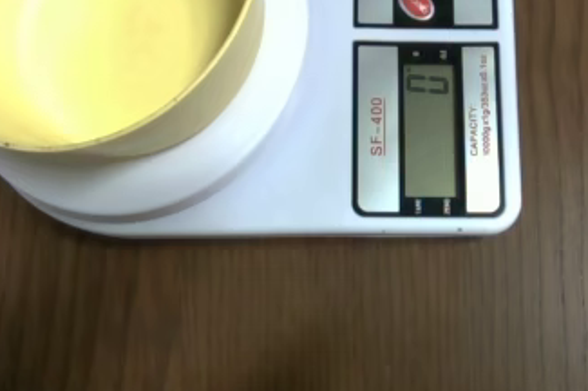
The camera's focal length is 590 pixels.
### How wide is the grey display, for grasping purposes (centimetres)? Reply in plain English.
The breadth of the grey display is about 2.0 centimeters.

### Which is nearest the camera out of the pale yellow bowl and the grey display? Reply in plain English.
The nearer to the camera, of the pale yellow bowl and the grey display, is the pale yellow bowl.

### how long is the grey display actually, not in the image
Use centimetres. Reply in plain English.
The object referred to as the grey display is roughly 5.2 centimeters long.

